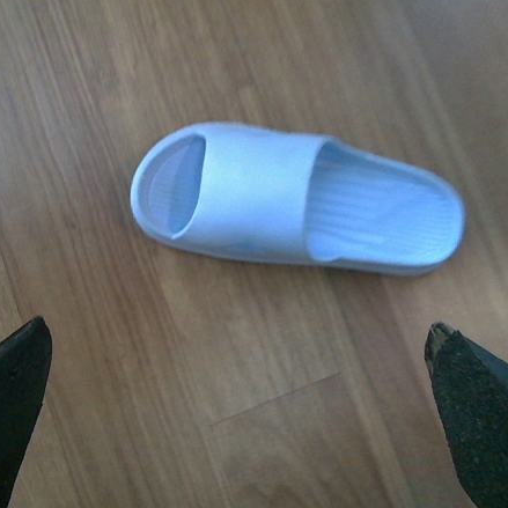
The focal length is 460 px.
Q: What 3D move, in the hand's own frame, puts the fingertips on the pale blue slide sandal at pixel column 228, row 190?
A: 0.6 in to the right, then 2.1 in down, then 7.6 in forward
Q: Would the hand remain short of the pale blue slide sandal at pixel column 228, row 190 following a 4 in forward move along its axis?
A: Yes
